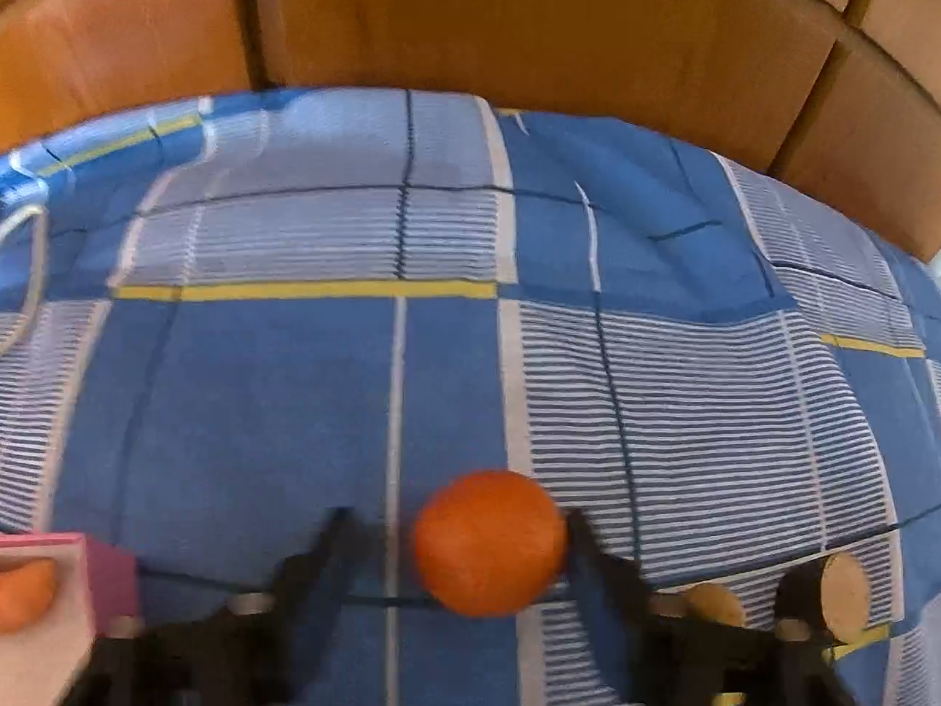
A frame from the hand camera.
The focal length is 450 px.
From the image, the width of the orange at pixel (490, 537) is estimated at 3.8 centimeters.
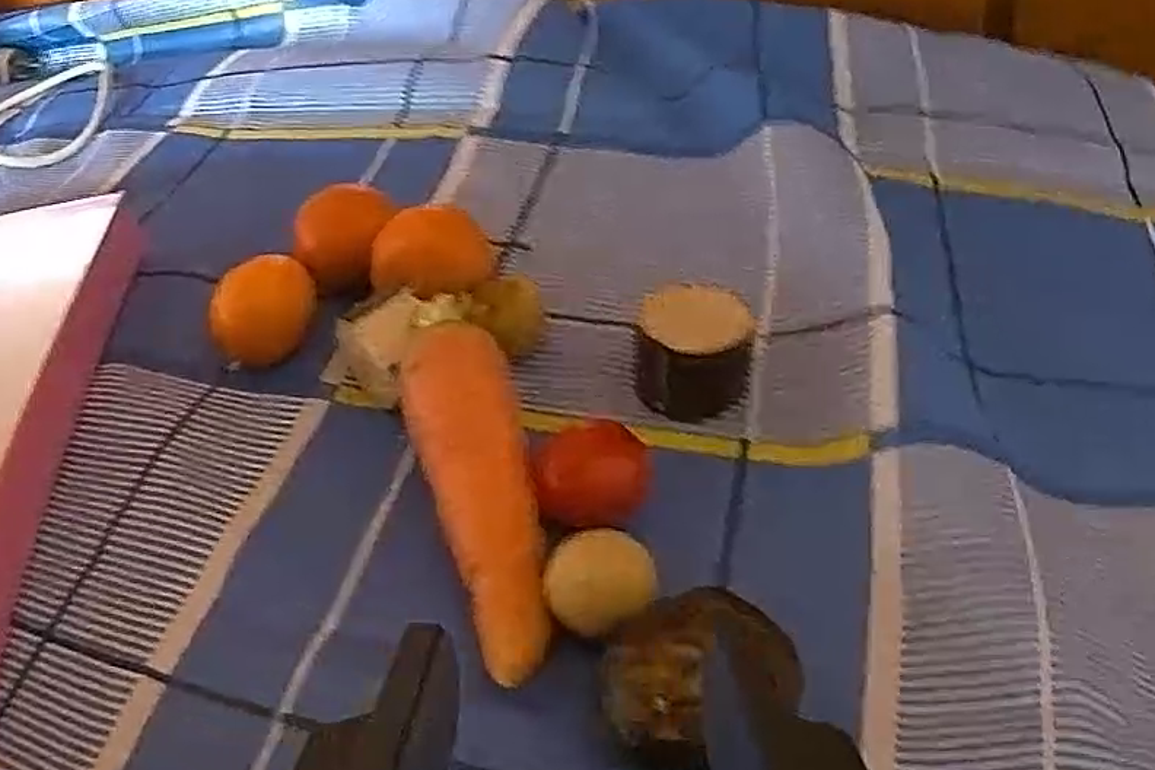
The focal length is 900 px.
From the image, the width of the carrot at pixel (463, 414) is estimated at 2.5 centimeters.
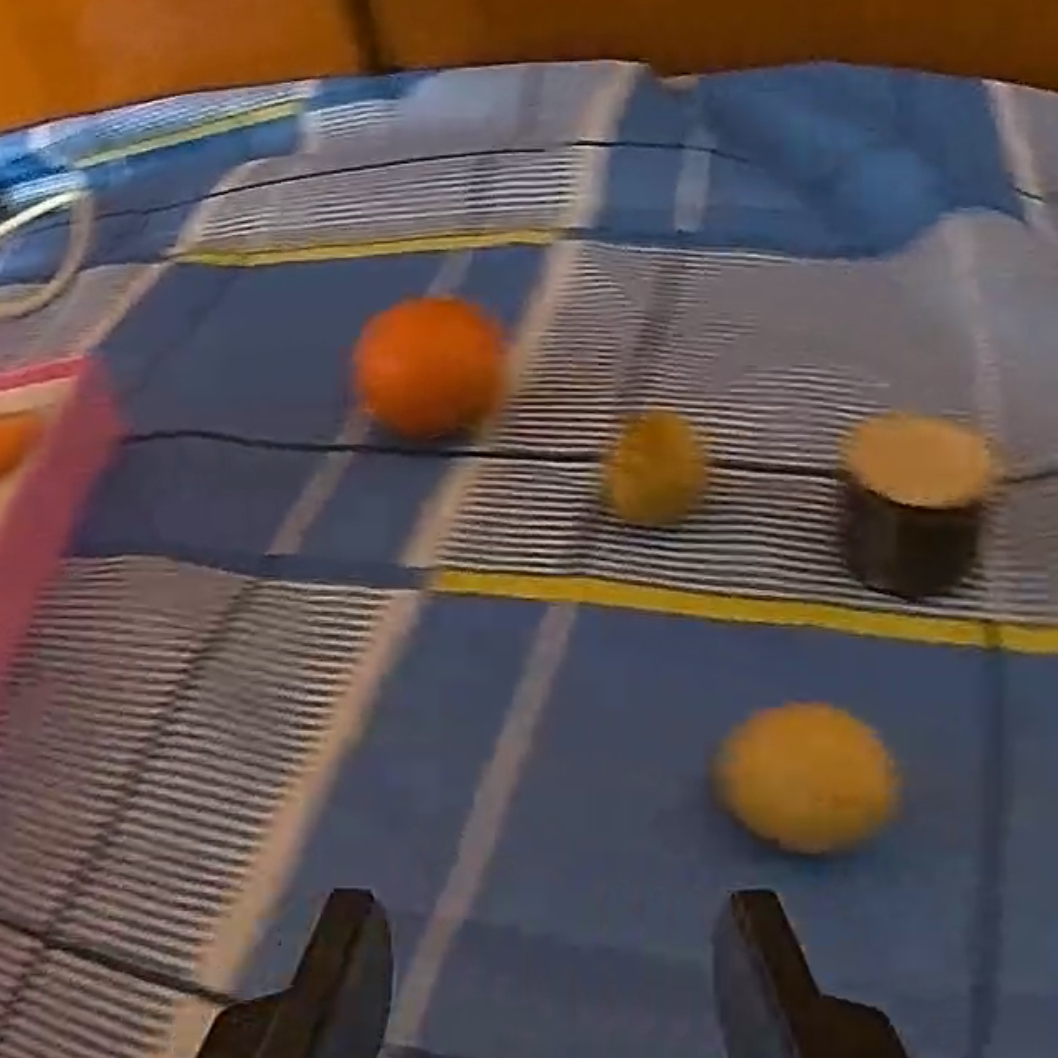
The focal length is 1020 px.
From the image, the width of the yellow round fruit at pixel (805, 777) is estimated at 2.9 centimeters.
